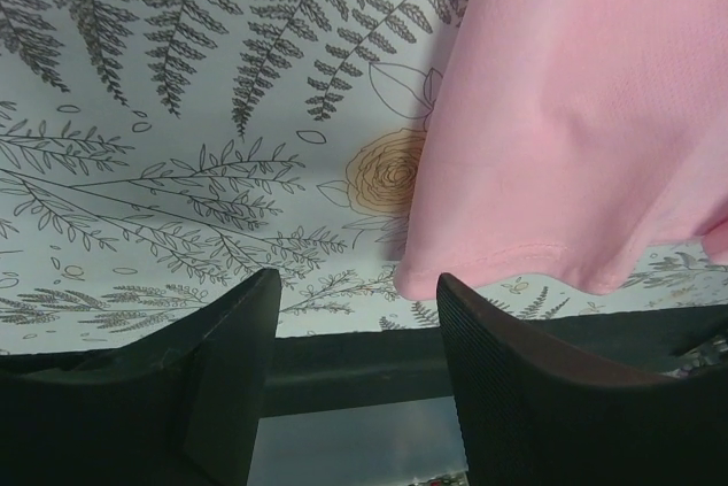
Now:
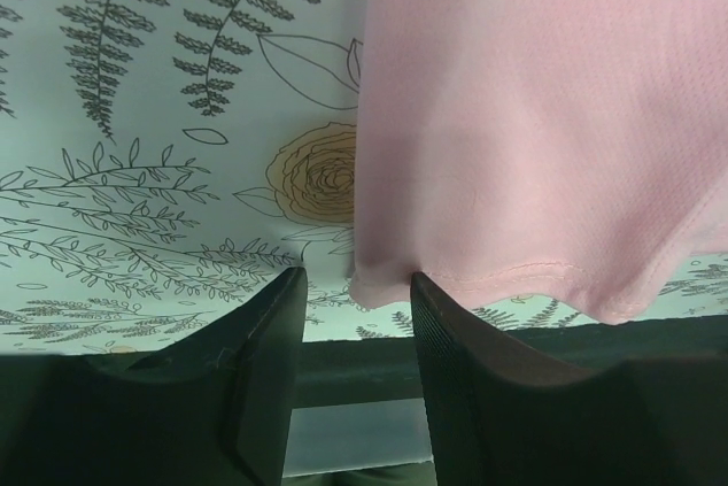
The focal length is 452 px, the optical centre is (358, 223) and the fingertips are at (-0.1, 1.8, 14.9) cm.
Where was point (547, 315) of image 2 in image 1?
[536, 306]
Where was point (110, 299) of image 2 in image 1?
[184, 285]
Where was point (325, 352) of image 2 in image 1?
[342, 345]
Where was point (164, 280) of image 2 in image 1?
[236, 266]
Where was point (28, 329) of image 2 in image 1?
[101, 317]
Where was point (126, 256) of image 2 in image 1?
[214, 242]
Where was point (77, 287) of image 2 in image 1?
[162, 273]
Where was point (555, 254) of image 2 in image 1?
[554, 237]
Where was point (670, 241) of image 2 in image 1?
[644, 220]
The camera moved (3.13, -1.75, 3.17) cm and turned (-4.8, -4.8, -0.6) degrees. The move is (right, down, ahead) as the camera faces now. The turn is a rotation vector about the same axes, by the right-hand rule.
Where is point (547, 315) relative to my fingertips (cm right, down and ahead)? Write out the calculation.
In image 1: (536, 306)
Lens distortion: small
Without the rotation = (536, 306) rotated by (4.8, 4.8, 0.6) degrees = (578, 272)
Parallax in y = 272 - 315 = -43 px
Pixels from centre = 272 - 223 = 49 px
Depth = (focal length * move down - pixels from centre * move ahead) / parallax = (452 * (-1.75) - 49 * 3.17) / (-43) = (-791 - 155.33) / (-43) = -946.33 / (-43) = 22.0 cm
Right of the camera = (x - centre x) * depth / focal length = (547 - 358) * 22.0 / 452 = 9.2 cm
Down from the camera = (y - centre y) * depth / focal length = (315 - 223) * 22.0 / 452 = 4.5 cm
Offset = (right, down, depth) - fingertips = (9.2, 4.5, 22.0) - (-0.1, 1.8, 14.9) = (9.3, 2.7, 7.1) cm
Between the fingers? no
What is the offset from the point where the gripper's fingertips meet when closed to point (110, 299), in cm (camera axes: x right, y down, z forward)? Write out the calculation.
In image 1: (184, 285)
Lens distortion: small
Without the rotation = (184, 285) rotated by (4.8, 4.8, 0.6) degrees = (227, 244)
Parallax in x = 227 - 110 = 117 px
Pixels from centre = 227 - 358 = -131 px
Depth = (focal length * move right - pixels from centre * move ahead) / parallax = (452 * 3.13 - (-131) * 3.17) / 117 = (1414.76 - (-415.27)) / 117 = 1830.03 / 117 = 15.6 cm
Right of the camera = (x - centre x) * depth / focal length = (110 - 358) * 15.6 / 452 = -8.6 cm
Down from the camera = (y - centre y) * depth / focal length = (299 - 223) * 15.6 / 452 = 2.6 cm
Offset = (right, down, depth) - fingertips = (-8.6, 2.6, 15.6) - (-0.1, 1.8, 14.9) = (-8.5, 0.8, 0.7) cm
Between the fingers? no
